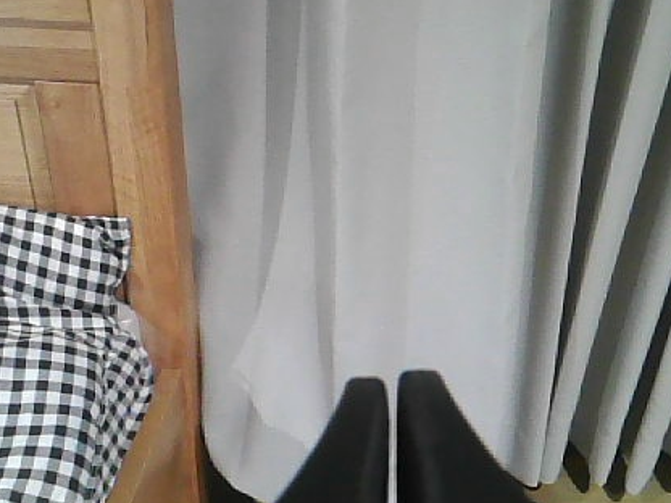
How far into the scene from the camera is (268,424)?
1034mm

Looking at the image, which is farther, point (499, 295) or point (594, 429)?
point (594, 429)

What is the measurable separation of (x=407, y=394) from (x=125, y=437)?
74.5cm

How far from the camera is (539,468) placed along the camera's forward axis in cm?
128.3

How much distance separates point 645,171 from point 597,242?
0.120 m

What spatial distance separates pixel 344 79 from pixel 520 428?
677mm

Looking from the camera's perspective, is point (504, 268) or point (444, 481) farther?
point (504, 268)

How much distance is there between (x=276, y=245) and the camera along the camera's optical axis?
3.236ft

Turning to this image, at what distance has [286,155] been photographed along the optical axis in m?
0.945

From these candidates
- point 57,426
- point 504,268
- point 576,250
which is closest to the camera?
point 57,426

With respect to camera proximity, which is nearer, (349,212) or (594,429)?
(349,212)

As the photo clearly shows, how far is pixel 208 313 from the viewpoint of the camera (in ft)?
3.292

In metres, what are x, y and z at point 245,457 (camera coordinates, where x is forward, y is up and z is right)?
(1.037, -0.262, -0.113)

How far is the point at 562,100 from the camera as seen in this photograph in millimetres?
978

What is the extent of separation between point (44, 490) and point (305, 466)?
24.56 inches

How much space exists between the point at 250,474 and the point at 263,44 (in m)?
0.536

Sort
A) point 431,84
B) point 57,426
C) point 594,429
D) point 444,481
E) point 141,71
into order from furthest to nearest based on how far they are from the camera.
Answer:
point 594,429, point 431,84, point 141,71, point 57,426, point 444,481

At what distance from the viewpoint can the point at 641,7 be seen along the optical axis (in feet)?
3.038

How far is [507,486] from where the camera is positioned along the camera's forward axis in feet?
0.282

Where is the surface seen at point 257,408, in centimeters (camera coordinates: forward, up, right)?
(103.4, -20.1, -9.9)

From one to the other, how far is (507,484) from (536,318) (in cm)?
108.0

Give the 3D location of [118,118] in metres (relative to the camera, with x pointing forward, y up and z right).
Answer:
(0.811, 0.133, -0.215)

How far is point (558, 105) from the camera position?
3.214ft
